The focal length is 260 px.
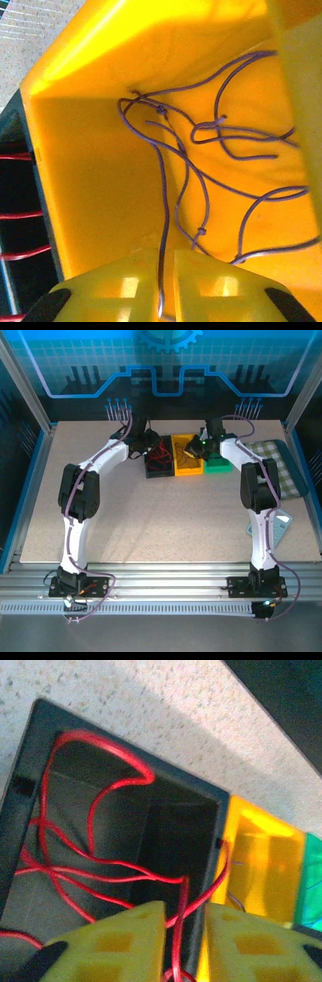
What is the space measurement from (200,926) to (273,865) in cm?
13.4

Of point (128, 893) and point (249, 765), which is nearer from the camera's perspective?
point (128, 893)

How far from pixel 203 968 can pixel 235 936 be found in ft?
0.360

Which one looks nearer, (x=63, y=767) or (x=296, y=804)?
(x=63, y=767)

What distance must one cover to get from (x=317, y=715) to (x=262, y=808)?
133 millimetres

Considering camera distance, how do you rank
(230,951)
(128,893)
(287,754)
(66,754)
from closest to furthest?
1. (230,951)
2. (66,754)
3. (128,893)
4. (287,754)

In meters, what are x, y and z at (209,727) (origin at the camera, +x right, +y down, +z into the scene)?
(0.050, -0.097, 0.267)

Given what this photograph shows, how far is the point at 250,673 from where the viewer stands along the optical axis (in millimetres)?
278

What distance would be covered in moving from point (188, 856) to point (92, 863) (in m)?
0.071

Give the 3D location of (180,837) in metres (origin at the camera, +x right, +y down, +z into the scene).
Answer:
(0.014, 0.012, 0.183)

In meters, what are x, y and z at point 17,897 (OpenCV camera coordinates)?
(-0.088, 0.047, 0.166)

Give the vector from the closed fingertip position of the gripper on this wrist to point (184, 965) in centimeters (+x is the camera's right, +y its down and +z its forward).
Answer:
(0.5, 5.0, 5.8)

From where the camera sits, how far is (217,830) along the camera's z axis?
0.162 metres

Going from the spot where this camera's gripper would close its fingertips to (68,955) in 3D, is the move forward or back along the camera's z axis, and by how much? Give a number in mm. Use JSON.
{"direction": "back", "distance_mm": 32}

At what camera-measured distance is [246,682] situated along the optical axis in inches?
11.45

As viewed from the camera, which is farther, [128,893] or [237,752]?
[237,752]

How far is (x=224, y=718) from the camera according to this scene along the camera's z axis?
0.282 m

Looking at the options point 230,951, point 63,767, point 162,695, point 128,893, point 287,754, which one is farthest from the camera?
point 287,754

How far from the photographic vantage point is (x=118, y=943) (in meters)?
0.073

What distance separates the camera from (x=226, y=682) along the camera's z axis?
0.923ft

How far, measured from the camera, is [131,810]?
20.9 cm

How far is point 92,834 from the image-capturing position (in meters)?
0.191

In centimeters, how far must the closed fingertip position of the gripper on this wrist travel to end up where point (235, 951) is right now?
3.4

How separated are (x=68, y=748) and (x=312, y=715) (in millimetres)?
309

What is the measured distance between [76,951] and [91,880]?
135 mm

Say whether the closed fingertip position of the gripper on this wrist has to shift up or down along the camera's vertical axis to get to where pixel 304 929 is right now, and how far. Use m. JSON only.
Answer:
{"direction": "down", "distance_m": 0.041}

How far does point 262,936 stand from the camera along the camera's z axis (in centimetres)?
6.8
